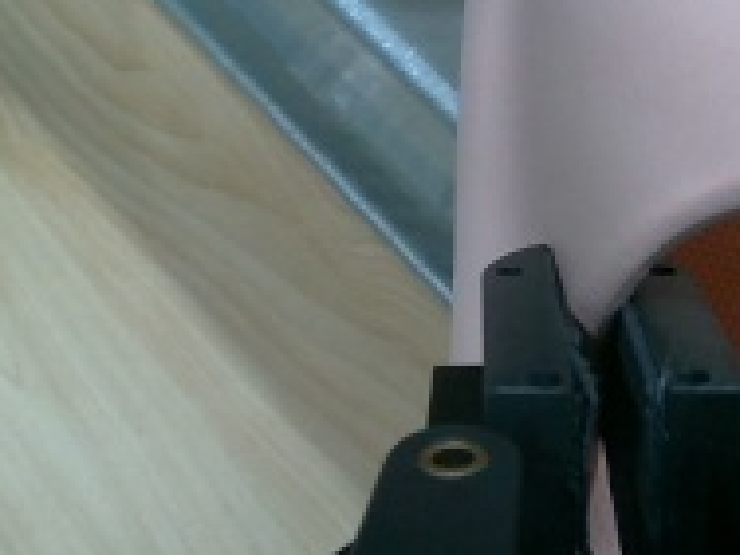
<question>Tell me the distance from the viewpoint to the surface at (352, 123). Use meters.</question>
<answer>0.422 meters</answer>
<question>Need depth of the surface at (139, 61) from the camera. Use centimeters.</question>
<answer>45.3 centimeters</answer>
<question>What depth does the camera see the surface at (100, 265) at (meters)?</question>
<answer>0.418 meters</answer>
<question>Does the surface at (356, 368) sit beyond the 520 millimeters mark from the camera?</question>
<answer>no</answer>
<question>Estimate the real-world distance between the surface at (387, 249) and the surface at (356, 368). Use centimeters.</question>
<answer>5.7 centimeters</answer>
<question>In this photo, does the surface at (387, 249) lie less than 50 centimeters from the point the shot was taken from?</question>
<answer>yes</answer>
